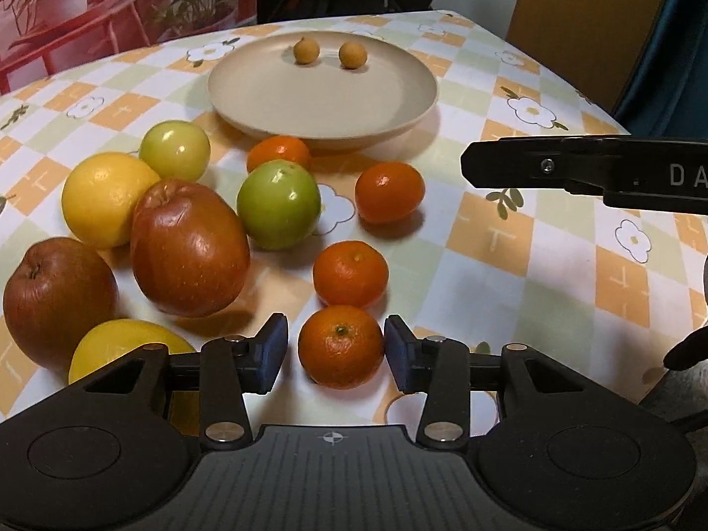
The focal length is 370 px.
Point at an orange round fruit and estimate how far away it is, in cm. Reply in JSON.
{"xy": [340, 342], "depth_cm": 13.6}
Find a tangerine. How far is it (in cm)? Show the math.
Pixel: (389, 189)
Edges: (354, 197), (425, 187)
Size in pixels = √((425 − 354)² + (197 − 187)²) = 72 px
Physical size ≈ 4.1 cm
Distance = focal length × physical size ÷ size in pixels = 370 × 4.1 ÷ 72 = 21.1 cm
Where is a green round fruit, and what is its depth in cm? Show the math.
Pixel: (279, 203)
Edges: (260, 165), (299, 242)
Size in pixels = √((299 − 260)² + (242 − 165)²) = 86 px
Physical size ≈ 4.3 cm
Distance = focal length × physical size ÷ size in pixels = 370 × 4.3 ÷ 86 = 18.5 cm
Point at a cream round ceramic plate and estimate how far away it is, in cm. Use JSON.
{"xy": [326, 105], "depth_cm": 29.5}
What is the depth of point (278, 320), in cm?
14.0
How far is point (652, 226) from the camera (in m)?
0.240
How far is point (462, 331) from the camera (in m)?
0.182
